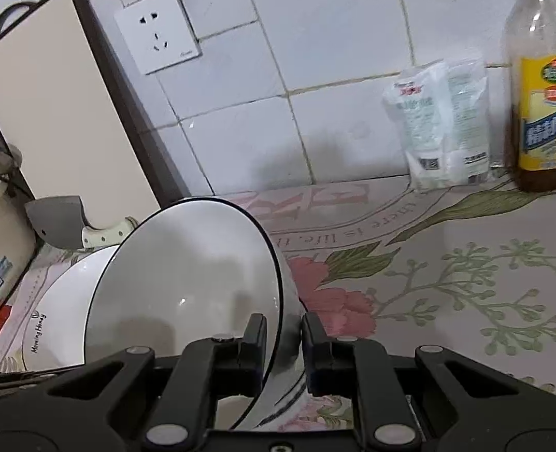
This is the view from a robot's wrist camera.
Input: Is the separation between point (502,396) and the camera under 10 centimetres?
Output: yes
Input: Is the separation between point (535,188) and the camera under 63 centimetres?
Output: yes
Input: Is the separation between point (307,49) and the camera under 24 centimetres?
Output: no
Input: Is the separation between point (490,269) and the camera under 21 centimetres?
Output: no
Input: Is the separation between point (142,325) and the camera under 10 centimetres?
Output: no
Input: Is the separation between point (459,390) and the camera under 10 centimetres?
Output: yes
